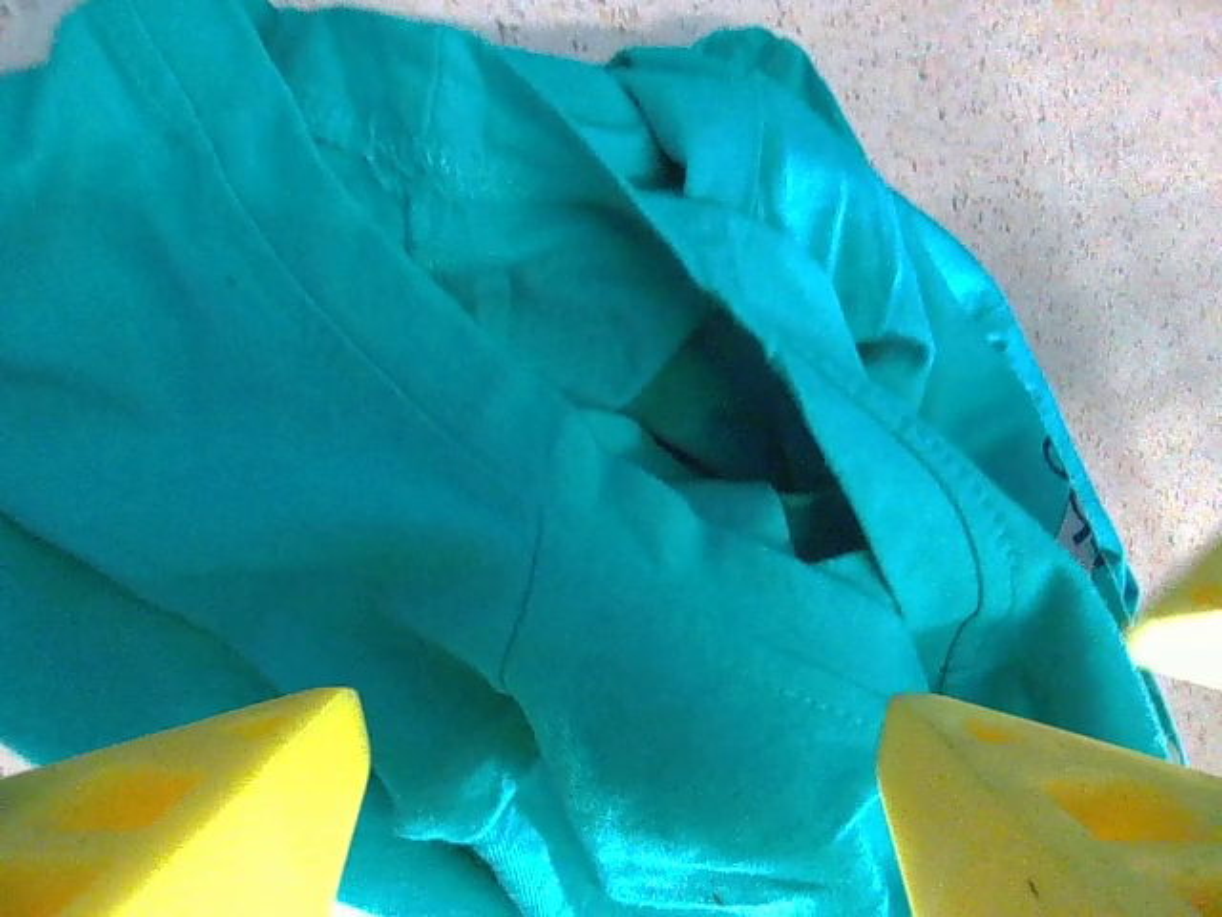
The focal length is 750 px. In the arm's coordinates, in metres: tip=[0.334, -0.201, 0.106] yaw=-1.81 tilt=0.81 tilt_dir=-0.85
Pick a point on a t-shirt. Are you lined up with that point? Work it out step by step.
T-shirt: at (476, 421)
Going straight down, the gripper lands at: (544, 703)
Gap right in the image ~ -0.010 m
Gap up in the image ~ 0.044 m
Image right, in the arm's axes = (cos(yaw), sin(yaw)) = (cos(-1.81), sin(-1.81)) = (-0.237, -0.972)
Image up, in the arm's axes = (-sin(yaw), cos(yaw)) = (0.972, -0.237)
Move = gap right * image right + gap up * image up = -0.010 * (-0.237, -0.972) + 0.044 * (0.972, -0.237) = (0.045, -0.001) m
Goal = tip + move = (0.334, -0.201) + (0.045, -0.001) = (0.379, -0.202) m
Length of the move = sqrt(0.045**2 + (-0.001)**2) = 0.045 m
Lined up (within 0.02 m)? 0.045 >= 0.02, so no
